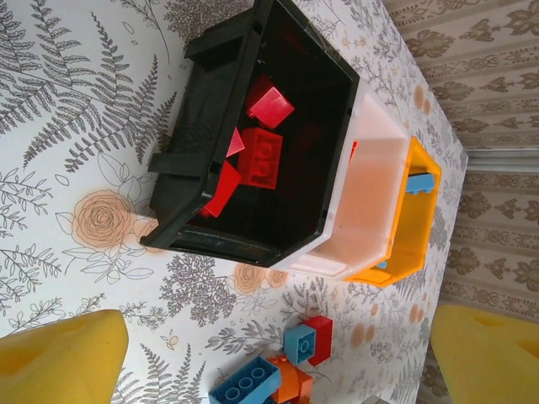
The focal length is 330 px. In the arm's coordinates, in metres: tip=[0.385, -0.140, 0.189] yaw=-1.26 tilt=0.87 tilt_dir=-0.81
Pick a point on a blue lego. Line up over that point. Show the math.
Blue lego: at (257, 380)
Where the gripper would land: (84, 238)
Gap right in the image: about 0.132 m
Gap up in the image: about -0.160 m
Image right, in the arm's axes = (cos(yaw), sin(yaw)) = (cos(-1.26), sin(-1.26)) = (0.306, -0.952)
Image up, in the arm's axes = (-sin(yaw), cos(yaw)) = (0.952, 0.306)
Move = gap right * image right + gap up * image up = 0.132 * (0.306, -0.952) + (-0.160) * (0.952, 0.306) = (-0.112, -0.175) m
New position = tip + move = (0.385, -0.140) + (-0.112, -0.175) = (0.273, -0.315) m
Distance to move = sqrt((-0.112)^2 + (-0.175)^2) = 0.208 m
Lined up already (within 0.02 m)? 0.208 >= 0.02, so no
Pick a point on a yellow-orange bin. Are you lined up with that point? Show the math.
Yellow-orange bin: at (414, 214)
Where the gripper would land: (84, 238)
Gap right in the image: about 0.385 m
Gap up in the image: about -0.024 m (as if seen from straight overhead; perspective puts the point's pixel above the landing spot)
Image right, in the arm's axes = (cos(yaw), sin(yaw)) = (cos(-1.26), sin(-1.26)) = (0.306, -0.952)
Image up, in the arm's axes = (-sin(yaw), cos(yaw)) = (0.952, 0.306)
Move = gap right * image right + gap up * image up = 0.385 * (0.306, -0.952) + (-0.024) * (0.952, 0.306) = (0.095, -0.374) m
New position = tip + move = (0.385, -0.140) + (0.095, -0.374) = (0.480, -0.514) m
Distance to move = sqrt(0.095^2 + (-0.374)^2) = 0.386 m
Lined up (within 0.02 m)? 0.386 >= 0.02, so no
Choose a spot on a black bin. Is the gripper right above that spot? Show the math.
Black bin: at (263, 225)
Where the gripper would land: (84, 238)
Gap right in the image: about 0.140 m
Gap up in the image: about -0.008 m (as if seen from straight overhead; perspective puts the point's pixel above the landing spot)
Image right, in the arm's axes = (cos(yaw), sin(yaw)) = (cos(-1.26), sin(-1.26)) = (0.306, -0.952)
Image up, in the arm's axes = (-sin(yaw), cos(yaw)) = (0.952, 0.306)
Move = gap right * image right + gap up * image up = 0.140 * (0.306, -0.952) + (-0.008) * (0.952, 0.306) = (0.035, -0.136) m
New position = tip + move = (0.385, -0.140) + (0.035, -0.136) = (0.420, -0.276) m
Distance to move = sqrt(0.035^2 + (-0.136)^2) = 0.140 m
Lined up (within 0.02 m)? 0.140 >= 0.02, so no
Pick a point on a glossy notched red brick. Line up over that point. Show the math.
Glossy notched red brick: at (268, 105)
Where the gripper would land: (84, 238)
Gap right in the image: about 0.141 m
Gap up in the image: about 0.096 m
Image right, in the arm's axes = (cos(yaw), sin(yaw)) = (cos(-1.26), sin(-1.26)) = (0.306, -0.952)
Image up, in the arm's axes = (-sin(yaw), cos(yaw)) = (0.952, 0.306)
Move = gap right * image right + gap up * image up = 0.141 * (0.306, -0.952) + 0.096 * (0.952, 0.306) = (0.135, -0.105) m
New position = tip + move = (0.385, -0.140) + (0.135, -0.105) = (0.520, -0.245) m
Distance to move = sqrt(0.135^2 + (-0.105)^2) = 0.171 m
Lined up already (within 0.02 m)? 0.171 >= 0.02, so no
